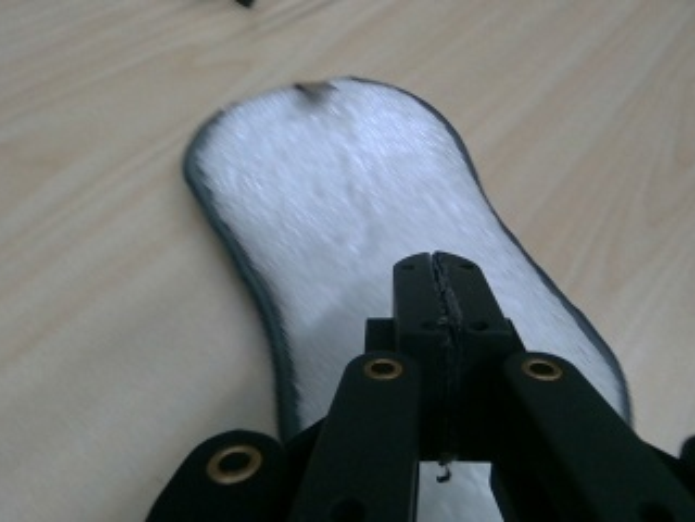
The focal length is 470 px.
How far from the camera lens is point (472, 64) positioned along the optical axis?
8.52 inches

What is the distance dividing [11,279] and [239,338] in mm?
67

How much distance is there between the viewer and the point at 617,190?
0.187 metres

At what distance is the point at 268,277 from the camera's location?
149 millimetres

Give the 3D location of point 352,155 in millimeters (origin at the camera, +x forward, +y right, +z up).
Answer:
(171, 2, 38)

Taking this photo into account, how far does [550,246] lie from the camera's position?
0.169m

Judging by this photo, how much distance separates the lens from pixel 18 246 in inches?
5.90

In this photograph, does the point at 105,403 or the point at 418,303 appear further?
the point at 105,403

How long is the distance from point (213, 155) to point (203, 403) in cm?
8.5

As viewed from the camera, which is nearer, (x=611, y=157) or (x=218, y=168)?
(x=218, y=168)

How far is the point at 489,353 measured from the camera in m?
0.076

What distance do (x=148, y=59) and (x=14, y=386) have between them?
13.0 centimetres

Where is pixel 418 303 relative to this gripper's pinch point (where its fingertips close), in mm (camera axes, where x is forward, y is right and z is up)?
(-25, -7, 0)

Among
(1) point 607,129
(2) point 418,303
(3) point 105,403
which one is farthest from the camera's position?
(1) point 607,129

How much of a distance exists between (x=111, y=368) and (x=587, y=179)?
0.604 feet

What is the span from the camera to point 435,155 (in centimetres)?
17.5

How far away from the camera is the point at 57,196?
16.0 cm

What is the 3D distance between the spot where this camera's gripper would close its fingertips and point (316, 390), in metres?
0.037

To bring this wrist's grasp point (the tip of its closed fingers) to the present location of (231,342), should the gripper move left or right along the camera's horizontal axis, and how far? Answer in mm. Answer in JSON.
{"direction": "left", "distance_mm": 54}

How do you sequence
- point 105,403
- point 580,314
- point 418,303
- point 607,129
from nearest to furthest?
point 418,303, point 105,403, point 580,314, point 607,129

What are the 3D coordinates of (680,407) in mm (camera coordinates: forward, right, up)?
(143, 109, -48)

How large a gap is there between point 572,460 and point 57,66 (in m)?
0.214

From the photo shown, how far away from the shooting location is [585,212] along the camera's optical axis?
0.179 m

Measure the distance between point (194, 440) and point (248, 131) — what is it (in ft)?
0.346

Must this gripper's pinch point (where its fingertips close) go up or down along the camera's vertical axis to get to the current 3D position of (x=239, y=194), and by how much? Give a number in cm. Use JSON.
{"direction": "up", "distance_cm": 3.0}

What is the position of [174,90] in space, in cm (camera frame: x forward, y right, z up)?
(18.8, -6.6, 6.6)

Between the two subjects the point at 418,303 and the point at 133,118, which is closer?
the point at 418,303
